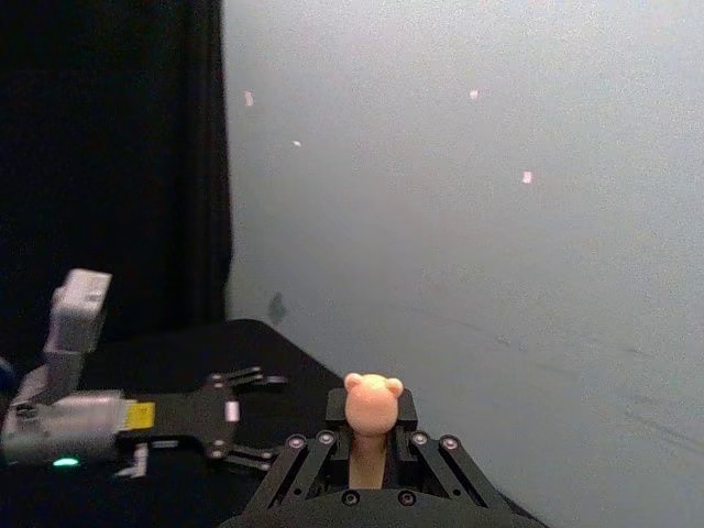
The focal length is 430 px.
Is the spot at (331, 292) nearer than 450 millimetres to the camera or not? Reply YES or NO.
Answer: NO
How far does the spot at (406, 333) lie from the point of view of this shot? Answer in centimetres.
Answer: 59.9 centimetres
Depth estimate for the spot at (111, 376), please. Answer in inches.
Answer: 26.3 inches
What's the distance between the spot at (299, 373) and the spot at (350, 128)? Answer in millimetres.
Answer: 403 millimetres
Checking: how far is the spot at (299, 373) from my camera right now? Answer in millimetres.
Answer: 725 millimetres
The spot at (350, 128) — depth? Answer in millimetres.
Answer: 641 millimetres
